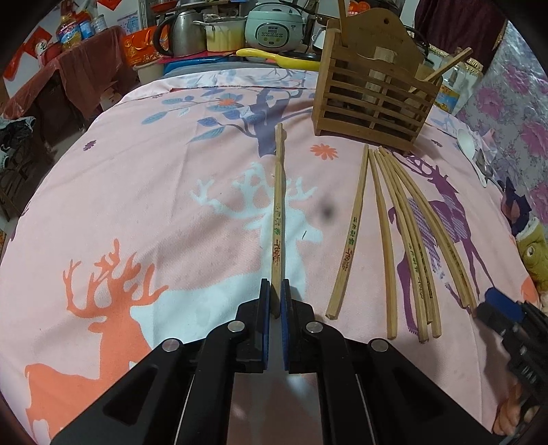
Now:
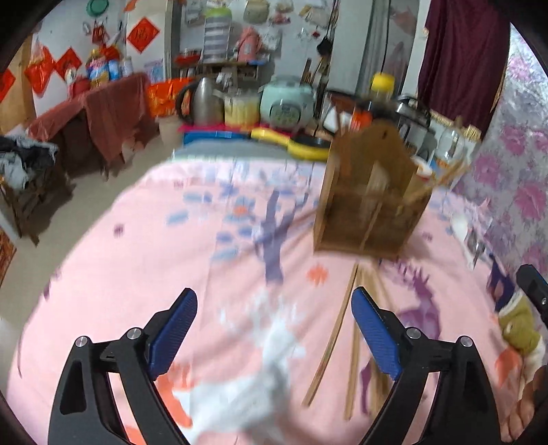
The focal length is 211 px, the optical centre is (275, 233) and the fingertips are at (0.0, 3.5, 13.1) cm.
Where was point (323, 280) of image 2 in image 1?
[330, 156]
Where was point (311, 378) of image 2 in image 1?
[335, 274]
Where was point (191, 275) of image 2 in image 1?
[164, 160]
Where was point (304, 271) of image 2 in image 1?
[307, 147]
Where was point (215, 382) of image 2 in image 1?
[189, 287]
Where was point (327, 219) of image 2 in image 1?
[328, 95]
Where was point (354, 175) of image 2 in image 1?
[357, 49]
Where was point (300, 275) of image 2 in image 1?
[302, 150]
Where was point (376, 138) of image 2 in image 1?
[377, 22]
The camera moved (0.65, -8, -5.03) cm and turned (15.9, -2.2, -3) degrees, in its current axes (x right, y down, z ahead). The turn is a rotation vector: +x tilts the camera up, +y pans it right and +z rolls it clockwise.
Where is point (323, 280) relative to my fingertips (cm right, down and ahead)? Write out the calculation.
Match in image 1: (330, 156)
Lens distortion: too large to triangulate
Depth ~ 26.9 cm
Right of the camera ~ 6.3 cm
Down from the camera ~ 6.3 cm
From the fingertips = (right, down, depth) - fingertips = (6.3, 6.3, 26.9) - (0.0, 3.5, 13.1) = (6.3, 2.8, 13.8) cm
Between the fingers? no
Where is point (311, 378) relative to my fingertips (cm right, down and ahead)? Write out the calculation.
Match in image 1: (335, 274)
Lens distortion: too large to triangulate
Depth ~ 17.2 cm
Right of the camera ~ 3.7 cm
Down from the camera ~ 14.5 cm
From the fingertips = (right, down, depth) - fingertips = (3.7, 14.5, 17.2) - (0.0, 3.5, 13.1) = (3.7, 11.0, 4.1) cm
Between the fingers? no
